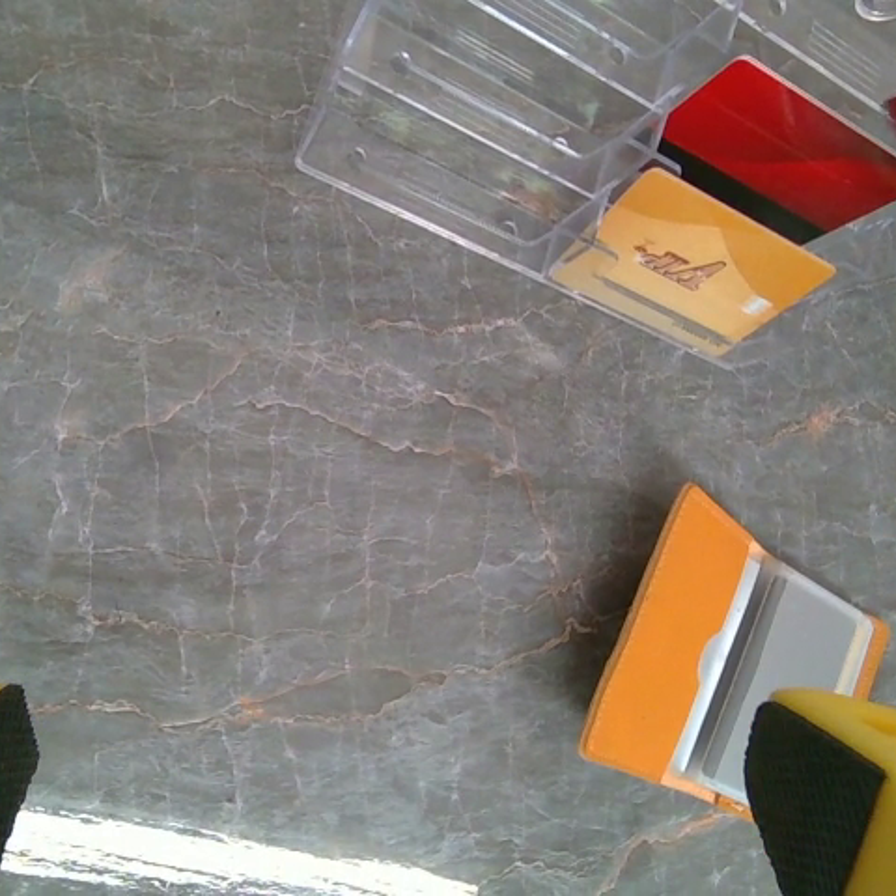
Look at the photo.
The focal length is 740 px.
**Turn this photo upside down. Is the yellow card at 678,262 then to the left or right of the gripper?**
left

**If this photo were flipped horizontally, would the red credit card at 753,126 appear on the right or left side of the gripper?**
left

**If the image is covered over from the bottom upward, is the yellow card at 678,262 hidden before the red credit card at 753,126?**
yes

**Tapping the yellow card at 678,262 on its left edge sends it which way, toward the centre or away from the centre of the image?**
away from the centre

